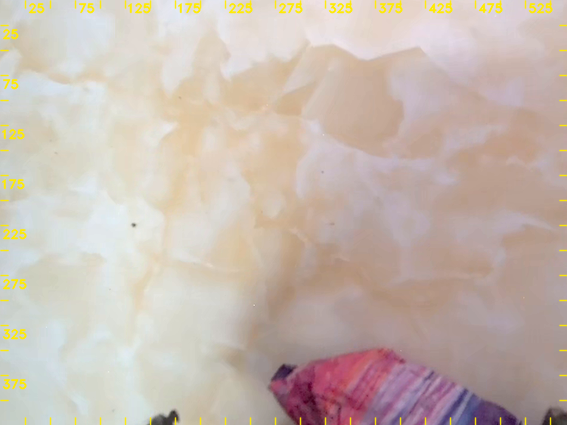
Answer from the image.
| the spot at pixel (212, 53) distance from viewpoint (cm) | 13.4 |
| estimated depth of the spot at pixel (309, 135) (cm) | 11.9 |
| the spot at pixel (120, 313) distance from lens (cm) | 13.7 |
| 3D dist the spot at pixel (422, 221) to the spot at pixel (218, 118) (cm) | 6.9 |
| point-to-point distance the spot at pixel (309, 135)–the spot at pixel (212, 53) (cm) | 4.2 |
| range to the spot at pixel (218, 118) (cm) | 13.1 |
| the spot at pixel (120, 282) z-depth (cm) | 13.8 |
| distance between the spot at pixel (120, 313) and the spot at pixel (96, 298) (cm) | 1.0 |
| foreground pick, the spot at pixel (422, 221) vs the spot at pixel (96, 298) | spot at pixel (422, 221) |
